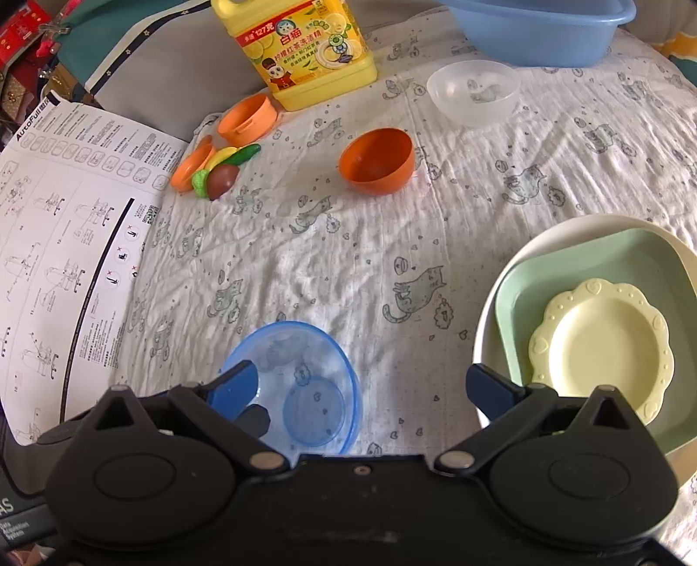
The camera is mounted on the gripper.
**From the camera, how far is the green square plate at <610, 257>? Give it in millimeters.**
165 millimetres, roughly.

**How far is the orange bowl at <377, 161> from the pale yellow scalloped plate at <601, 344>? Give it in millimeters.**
That's roughly 234 millimetres.

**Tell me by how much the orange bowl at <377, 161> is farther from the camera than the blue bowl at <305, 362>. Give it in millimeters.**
Depth difference is 45 millimetres.

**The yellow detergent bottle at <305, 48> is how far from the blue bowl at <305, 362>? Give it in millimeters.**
Somewhere around 364 millimetres.

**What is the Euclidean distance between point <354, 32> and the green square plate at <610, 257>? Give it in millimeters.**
approx 372 millimetres

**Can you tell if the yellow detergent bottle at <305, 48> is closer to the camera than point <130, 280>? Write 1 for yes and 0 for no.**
1

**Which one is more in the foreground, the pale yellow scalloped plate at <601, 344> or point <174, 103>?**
The closer one is the pale yellow scalloped plate at <601, 344>.

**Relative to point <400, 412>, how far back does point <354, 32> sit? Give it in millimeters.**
Just about 117 millimetres.

